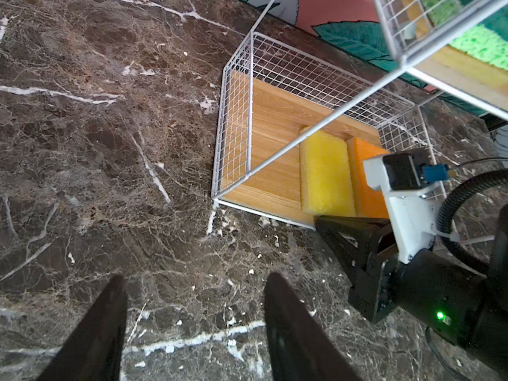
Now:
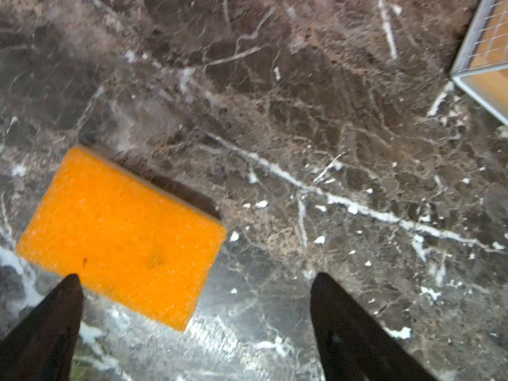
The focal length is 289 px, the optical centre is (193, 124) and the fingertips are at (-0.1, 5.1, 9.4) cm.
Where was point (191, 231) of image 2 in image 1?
out of view
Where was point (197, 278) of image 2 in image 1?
out of view
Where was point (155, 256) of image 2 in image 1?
out of view
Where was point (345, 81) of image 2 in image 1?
[134, 237]
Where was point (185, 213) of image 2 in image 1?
out of view
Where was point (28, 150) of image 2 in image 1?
out of view
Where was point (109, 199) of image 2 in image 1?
out of view
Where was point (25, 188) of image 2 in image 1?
out of view
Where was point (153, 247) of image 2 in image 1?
out of view
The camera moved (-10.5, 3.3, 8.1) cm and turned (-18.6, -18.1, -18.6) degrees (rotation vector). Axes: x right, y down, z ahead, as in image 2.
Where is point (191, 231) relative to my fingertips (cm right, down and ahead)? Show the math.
In image 1: out of view, so can't triangulate
Estimated depth ≈ 19.1 cm
Right of the camera ≈ -0.1 cm
Down from the camera ≈ 6.6 cm
From the fingertips = (right, down, depth) - fingertips = (-0.1, 6.6, 19.1) - (-0.1, 5.1, 9.4) = (0.0, 1.5, 9.7) cm
Between the fingers? no
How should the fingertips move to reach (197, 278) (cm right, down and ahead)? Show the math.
In image 1: out of view, so can't triangulate
Estimated depth ≈ 19.0 cm
Right of the camera ≈ 0.3 cm
Down from the camera ≈ 9.5 cm
From the fingertips = (right, down, depth) - fingertips = (0.3, 9.5, 19.0) - (-0.1, 5.1, 9.4) = (0.4, 4.4, 9.6) cm
Between the fingers? no
